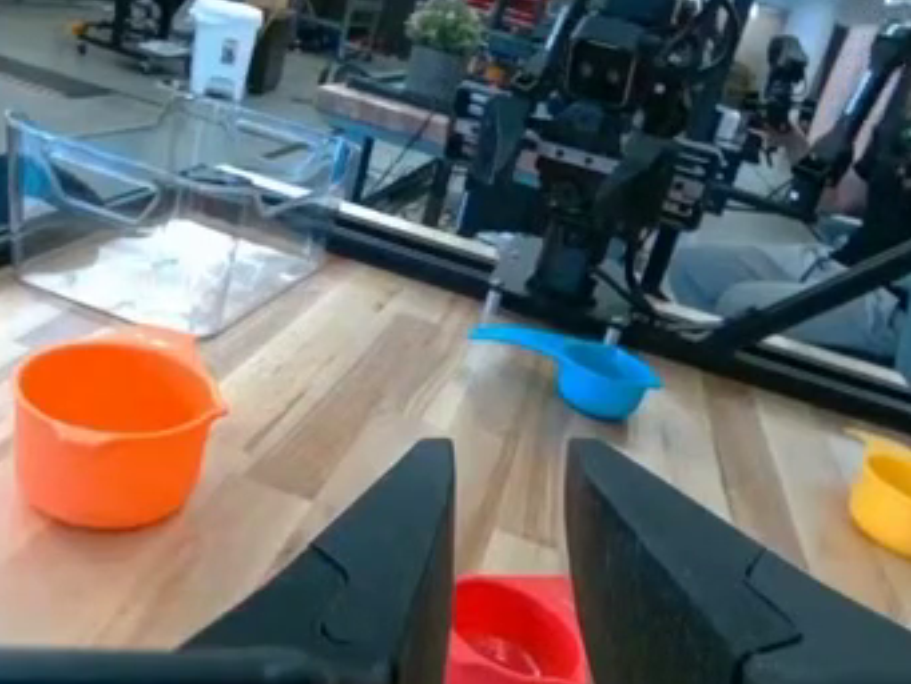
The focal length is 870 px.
Query: Where along the depth axis is the orange cup at pixel (x=118, y=399), counting from the camera? In meters, please. Use a full sentence.
Result: The z-distance from the camera to the orange cup at pixel (x=118, y=399) is 0.412 m.
Query: Left or right of the claw is the orange cup at pixel (x=118, y=399)? Use a full sentence.
Result: With the gripper as reference, the orange cup at pixel (x=118, y=399) sits to the left.
